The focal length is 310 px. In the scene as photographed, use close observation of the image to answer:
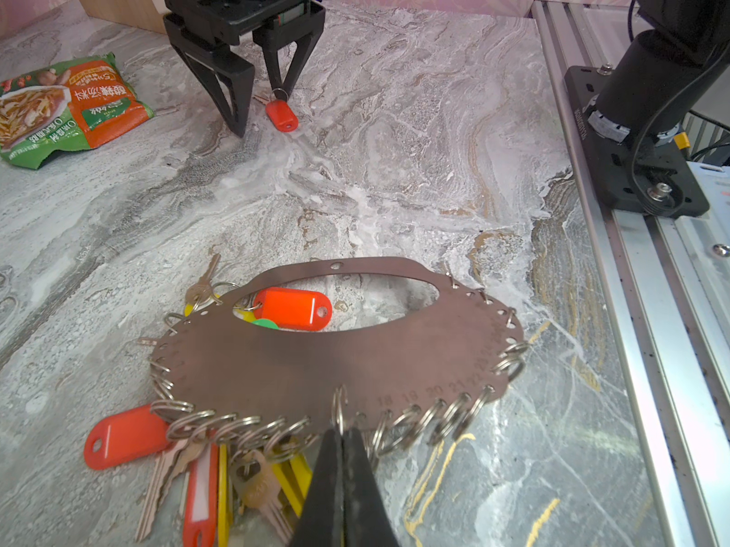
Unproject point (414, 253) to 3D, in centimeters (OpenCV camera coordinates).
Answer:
(3.3, -1.3, 21.9)

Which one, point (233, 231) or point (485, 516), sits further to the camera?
point (233, 231)

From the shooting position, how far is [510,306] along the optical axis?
7.93 inches

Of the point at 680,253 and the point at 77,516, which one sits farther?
the point at 680,253

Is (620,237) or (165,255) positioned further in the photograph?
(620,237)

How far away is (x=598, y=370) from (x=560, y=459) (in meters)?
0.055

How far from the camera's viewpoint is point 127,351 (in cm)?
17.1

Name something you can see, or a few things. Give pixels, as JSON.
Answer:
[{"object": "keyring", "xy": [336, 360]}]

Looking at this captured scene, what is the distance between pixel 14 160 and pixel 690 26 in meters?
0.515

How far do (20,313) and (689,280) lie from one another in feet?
1.421

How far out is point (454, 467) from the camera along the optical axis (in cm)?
15.3

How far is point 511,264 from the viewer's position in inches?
8.59

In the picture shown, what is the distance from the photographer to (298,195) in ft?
0.800

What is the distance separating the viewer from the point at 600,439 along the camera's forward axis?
0.539ft

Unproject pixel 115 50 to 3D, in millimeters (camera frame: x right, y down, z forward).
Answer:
(-315, -263, 362)

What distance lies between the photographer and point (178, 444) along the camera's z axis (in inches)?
5.77

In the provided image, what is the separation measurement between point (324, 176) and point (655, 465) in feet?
0.845

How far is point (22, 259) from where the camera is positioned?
0.652 ft
